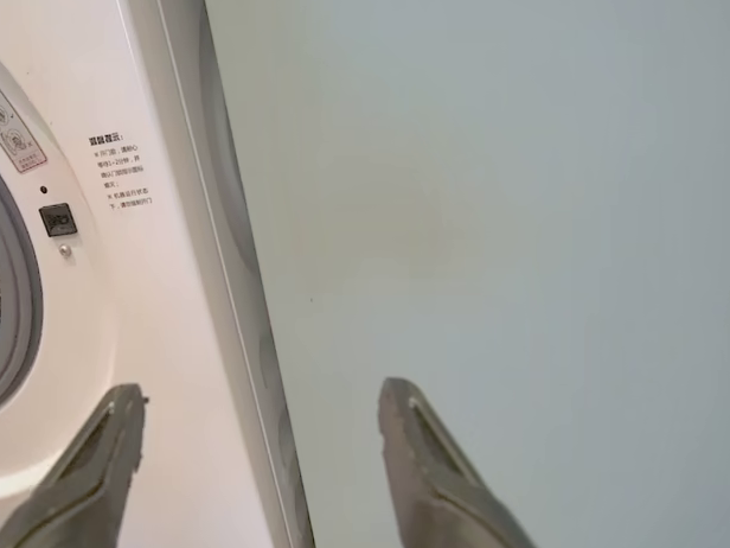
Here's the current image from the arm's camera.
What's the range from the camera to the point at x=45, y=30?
30.7 centimetres
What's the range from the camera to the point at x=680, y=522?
49.6 centimetres
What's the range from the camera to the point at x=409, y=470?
8.8 centimetres
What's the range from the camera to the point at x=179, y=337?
39.7 centimetres
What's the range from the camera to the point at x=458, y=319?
40.6 centimetres
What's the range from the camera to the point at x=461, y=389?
43.1 centimetres
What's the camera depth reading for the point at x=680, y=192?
37.8 centimetres
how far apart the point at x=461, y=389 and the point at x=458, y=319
5.8 centimetres
